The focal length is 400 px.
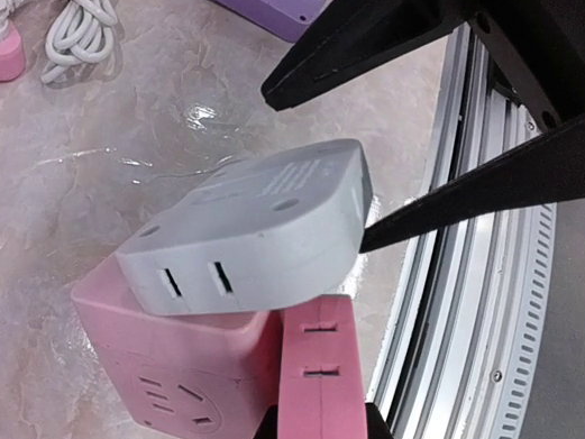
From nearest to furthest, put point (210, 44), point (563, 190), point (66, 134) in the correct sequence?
point (563, 190)
point (66, 134)
point (210, 44)

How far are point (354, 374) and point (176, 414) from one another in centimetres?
6.9

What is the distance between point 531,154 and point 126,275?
0.294 feet

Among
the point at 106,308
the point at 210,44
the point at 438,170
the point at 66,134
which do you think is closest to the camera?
the point at 106,308

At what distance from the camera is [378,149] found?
0.326 meters

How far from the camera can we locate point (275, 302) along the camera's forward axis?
75mm

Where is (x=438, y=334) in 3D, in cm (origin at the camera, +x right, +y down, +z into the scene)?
(11.7, 9.2, 29.5)

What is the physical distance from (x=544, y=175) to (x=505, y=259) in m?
0.303

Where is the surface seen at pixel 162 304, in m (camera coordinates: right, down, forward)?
(-0.029, 0.019, 0.084)

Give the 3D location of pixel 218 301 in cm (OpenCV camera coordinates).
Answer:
(-1.5, 1.6, 7.8)

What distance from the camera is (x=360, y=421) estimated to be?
0.065 m

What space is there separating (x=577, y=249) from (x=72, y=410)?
49.6 centimetres

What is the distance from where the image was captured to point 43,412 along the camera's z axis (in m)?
0.207

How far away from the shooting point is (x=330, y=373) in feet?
0.244

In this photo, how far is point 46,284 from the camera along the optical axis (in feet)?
0.757

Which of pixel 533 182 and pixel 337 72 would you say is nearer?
pixel 533 182

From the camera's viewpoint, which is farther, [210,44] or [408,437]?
[210,44]

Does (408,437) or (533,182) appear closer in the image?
(533,182)

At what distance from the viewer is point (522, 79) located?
0.352 ft

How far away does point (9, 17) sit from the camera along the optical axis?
268 mm

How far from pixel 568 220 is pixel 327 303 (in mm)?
408

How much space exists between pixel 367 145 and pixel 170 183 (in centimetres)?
16.2

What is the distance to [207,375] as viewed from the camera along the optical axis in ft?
0.309
